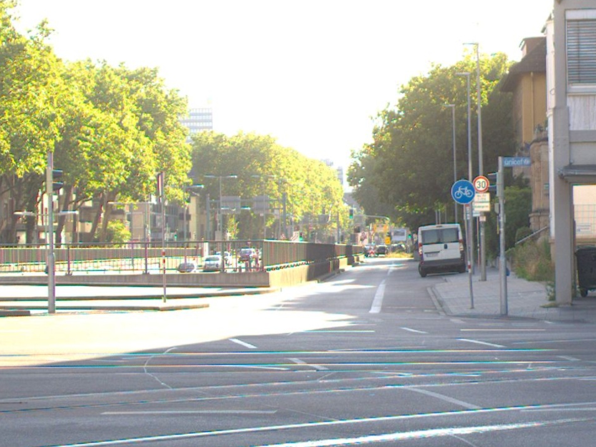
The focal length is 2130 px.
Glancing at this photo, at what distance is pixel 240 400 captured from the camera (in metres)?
20.5

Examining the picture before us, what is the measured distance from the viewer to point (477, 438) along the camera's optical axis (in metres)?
15.9

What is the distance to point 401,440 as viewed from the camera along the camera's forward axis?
16.1m

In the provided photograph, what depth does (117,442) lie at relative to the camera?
16163mm

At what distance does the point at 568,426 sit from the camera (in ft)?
56.3

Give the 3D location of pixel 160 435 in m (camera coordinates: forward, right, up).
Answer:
(16.76, -1.08, -1.65)

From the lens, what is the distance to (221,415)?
18651 mm

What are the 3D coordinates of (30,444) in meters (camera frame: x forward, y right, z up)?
(16.15, -2.01, -1.65)

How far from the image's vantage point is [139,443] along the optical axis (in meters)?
16.3

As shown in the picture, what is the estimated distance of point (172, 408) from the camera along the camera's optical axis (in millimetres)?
19602

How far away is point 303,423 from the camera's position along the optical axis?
17895 millimetres
